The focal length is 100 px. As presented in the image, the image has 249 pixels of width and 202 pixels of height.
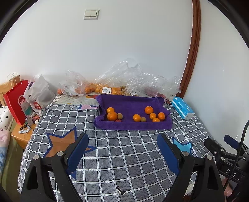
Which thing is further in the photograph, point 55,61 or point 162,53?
point 162,53

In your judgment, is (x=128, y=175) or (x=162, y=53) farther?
(x=162, y=53)

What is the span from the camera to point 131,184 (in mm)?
197

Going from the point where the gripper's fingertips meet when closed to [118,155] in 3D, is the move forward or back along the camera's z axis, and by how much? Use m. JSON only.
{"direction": "forward", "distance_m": 0.139}

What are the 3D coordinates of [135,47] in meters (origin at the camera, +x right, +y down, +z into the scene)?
(0.080, -0.388, 0.523)

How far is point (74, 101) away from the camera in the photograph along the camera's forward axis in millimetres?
464

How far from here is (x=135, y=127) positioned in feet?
1.204

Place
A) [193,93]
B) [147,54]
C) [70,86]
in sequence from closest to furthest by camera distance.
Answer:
[70,86] → [147,54] → [193,93]

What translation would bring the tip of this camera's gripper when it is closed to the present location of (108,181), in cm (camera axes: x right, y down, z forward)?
(-3.7, 16.1, 6.7)

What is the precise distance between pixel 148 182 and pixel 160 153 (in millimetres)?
114

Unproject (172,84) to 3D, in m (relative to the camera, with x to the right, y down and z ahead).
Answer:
(0.365, -0.176, 0.617)

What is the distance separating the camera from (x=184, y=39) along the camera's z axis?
19.41 inches

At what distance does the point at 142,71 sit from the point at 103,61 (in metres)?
0.256

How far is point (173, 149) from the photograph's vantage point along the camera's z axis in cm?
7.5

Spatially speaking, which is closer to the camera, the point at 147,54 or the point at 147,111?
the point at 147,111

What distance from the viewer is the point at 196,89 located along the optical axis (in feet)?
1.914

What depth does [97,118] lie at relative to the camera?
1.112 ft

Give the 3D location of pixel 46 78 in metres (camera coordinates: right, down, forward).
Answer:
(-0.565, -0.220, 0.516)

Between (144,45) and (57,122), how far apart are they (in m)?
0.659

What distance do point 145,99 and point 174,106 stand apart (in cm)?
20.5

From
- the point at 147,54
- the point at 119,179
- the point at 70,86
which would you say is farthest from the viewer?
the point at 147,54

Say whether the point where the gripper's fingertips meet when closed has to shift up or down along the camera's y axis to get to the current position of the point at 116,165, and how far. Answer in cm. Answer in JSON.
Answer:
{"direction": "down", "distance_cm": 13.1}

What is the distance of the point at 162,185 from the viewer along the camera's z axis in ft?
0.645

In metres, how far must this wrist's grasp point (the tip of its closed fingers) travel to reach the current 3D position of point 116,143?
0.200

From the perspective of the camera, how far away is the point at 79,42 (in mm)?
442

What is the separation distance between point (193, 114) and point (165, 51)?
0.472 m

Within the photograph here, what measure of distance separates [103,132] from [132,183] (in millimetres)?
207
